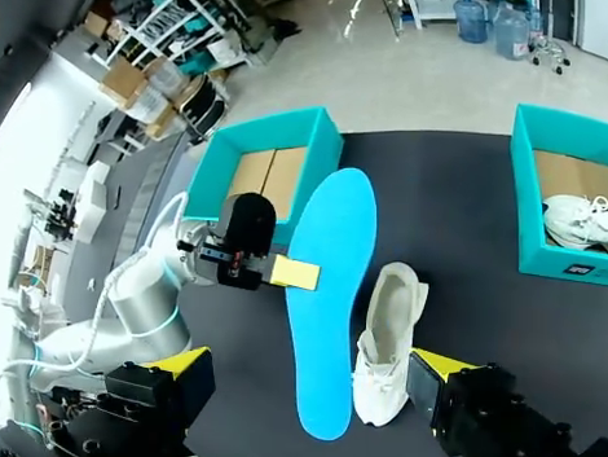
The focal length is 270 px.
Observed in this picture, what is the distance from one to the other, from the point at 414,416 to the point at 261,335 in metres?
0.38

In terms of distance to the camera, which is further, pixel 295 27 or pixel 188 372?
pixel 295 27

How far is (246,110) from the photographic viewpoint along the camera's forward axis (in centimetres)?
249.3

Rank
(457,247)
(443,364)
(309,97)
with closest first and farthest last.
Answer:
(443,364)
(457,247)
(309,97)

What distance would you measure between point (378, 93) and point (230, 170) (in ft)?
4.85

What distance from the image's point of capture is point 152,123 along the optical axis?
234.6 cm

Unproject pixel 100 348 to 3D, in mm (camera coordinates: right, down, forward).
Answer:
(-336, 185, 318)

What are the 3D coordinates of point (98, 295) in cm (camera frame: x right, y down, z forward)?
(-112.1, 33.2, 113.8)

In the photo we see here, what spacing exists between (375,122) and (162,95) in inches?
82.20

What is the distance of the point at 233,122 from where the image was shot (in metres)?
2.52

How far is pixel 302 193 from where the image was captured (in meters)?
0.52

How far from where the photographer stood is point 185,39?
8.653ft

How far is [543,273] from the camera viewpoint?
344 mm

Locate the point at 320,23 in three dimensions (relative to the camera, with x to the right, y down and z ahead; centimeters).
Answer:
(17.7, -258.5, 270.8)

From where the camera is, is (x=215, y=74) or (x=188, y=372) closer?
(x=188, y=372)

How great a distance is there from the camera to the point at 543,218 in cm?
32.2

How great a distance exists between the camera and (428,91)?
63.00 inches

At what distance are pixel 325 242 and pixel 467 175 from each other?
440 mm

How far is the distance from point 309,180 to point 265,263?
32.9 centimetres

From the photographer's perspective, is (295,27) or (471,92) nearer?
(471,92)

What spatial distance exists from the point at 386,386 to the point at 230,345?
1.353 feet

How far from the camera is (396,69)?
71.68 inches

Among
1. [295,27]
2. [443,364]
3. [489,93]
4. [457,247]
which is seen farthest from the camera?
[295,27]
